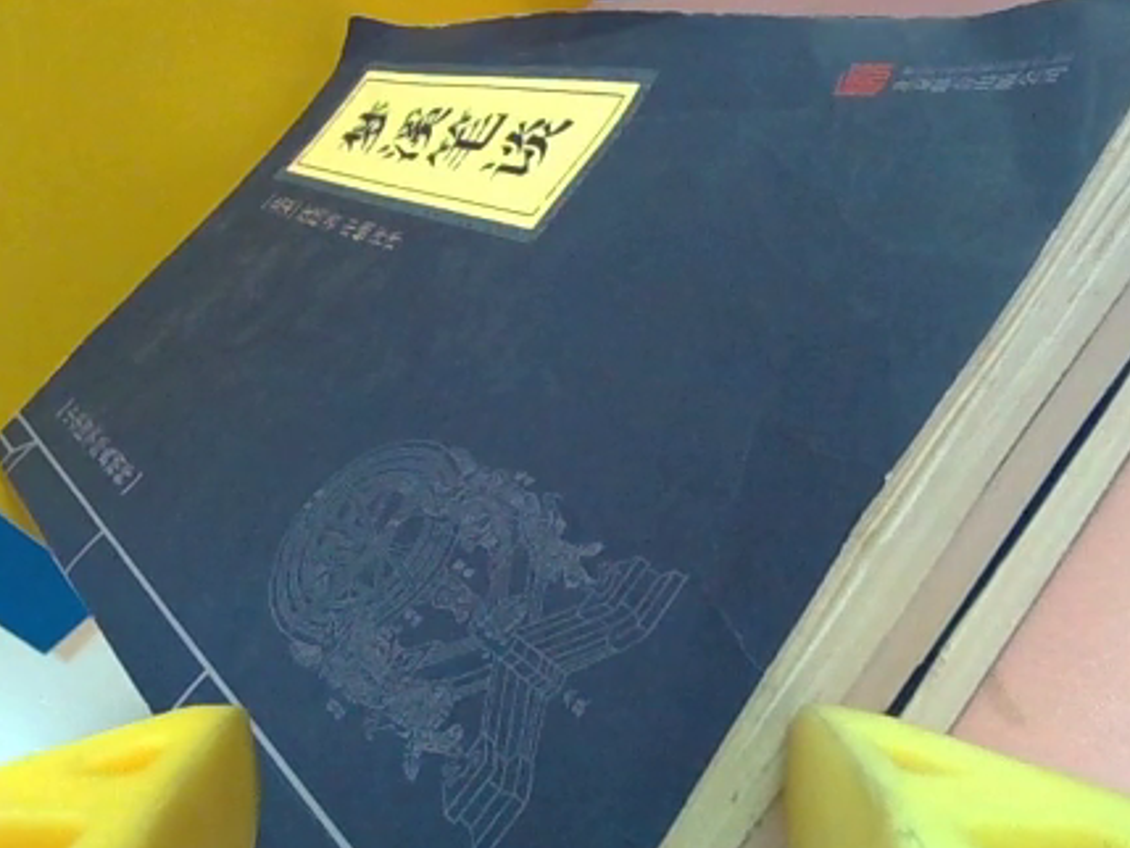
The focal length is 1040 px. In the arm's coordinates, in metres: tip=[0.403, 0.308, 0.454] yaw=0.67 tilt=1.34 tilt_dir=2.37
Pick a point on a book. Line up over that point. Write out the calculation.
Book: at (593, 412)
Where the gripper would land: (560, 792)
Offset right in the picture: about 0.007 m
Offset up in the picture: about 0.047 m
Picture right, in the arm's axes = (cos(yaw), sin(yaw)) = (cos(0.67), sin(0.67)) = (0.784, 0.621)
Picture up, in the arm's axes = (-sin(yaw), cos(yaw)) = (-0.621, 0.784)
Move = offset right * picture right + offset up * picture up = 0.007 * (0.784, 0.621) + 0.047 * (-0.621, 0.784) = (-0.024, 0.041) m
New position = tip + move = (0.403, 0.308) + (-0.024, 0.041) = (0.379, 0.349) m
Distance to move = sqrt((-0.024)^2 + 0.041^2) = 0.048 m
Lined up before moving (within 0.02 m)? 0.048 >= 0.02, so no
